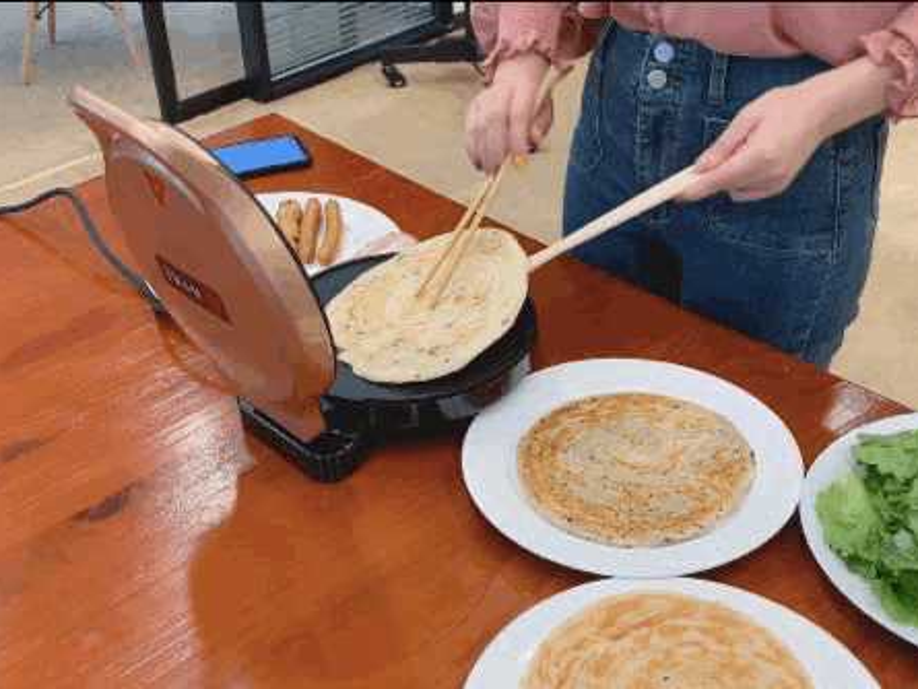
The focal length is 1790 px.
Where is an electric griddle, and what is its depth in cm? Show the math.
Location: (271, 302)
Opposite edges: (69, 100), (436, 430)
Size in pixels = √((436 − 69)² + (430 − 100)²) = 494 px
Real size ≈ 36.3 cm
Distance from the camera = focal length × real size ÷ size in pixels = 1790 × 36.3 ÷ 494 = 131.5 cm
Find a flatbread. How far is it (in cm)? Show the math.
Location: (634, 469)
Opposite edges: (518, 467), (753, 471)
Size in pixels = √((753 − 518)² + (471 − 467)²) = 235 px
Real size ≈ 18.3 cm
Distance from the camera = focal length × real size ÷ size in pixels = 1790 × 18.3 ÷ 235 = 139.4 cm
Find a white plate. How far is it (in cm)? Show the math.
Location: (613, 380)
Opposite edges: (461, 454), (799, 479)
Size in pixels = √((799 − 461)² + (479 − 454)²) = 339 px
Real size ≈ 26.5 cm
Distance from the camera = focal length × real size ÷ size in pixels = 1790 × 26.5 ÷ 339 = 139.9 cm
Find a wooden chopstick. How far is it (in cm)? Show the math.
Location: (475, 213)
Opposite edges: (425, 302), (564, 67)
Size in pixels = √((564 − 425)² + (302 − 67)²) = 273 px
Real size ≈ 23.1 cm
Distance from the camera = focal length × real size ÷ size in pixels = 1790 × 23.1 ÷ 273 = 151.5 cm
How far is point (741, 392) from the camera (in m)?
1.458
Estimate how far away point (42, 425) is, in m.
1.499
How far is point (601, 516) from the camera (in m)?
1.348
